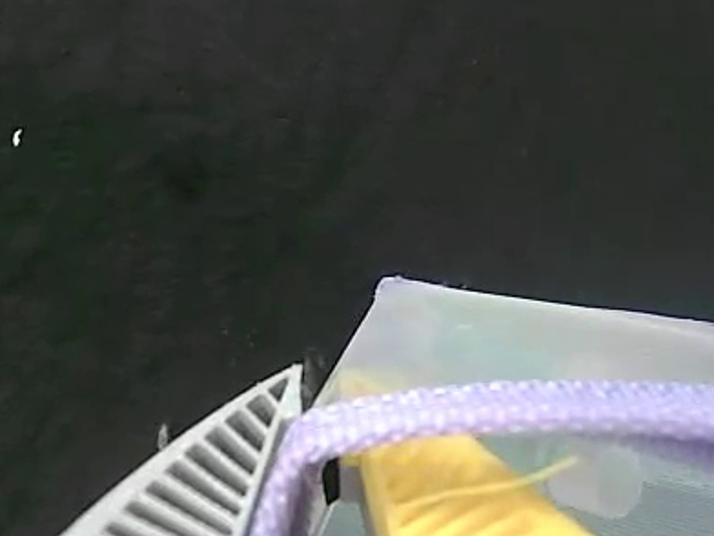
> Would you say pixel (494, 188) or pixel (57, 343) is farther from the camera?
pixel (494, 188)
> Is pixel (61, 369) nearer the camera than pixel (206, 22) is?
yes
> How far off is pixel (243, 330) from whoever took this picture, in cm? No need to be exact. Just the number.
28
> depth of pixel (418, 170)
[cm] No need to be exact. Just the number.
31
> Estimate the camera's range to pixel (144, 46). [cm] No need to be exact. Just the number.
30
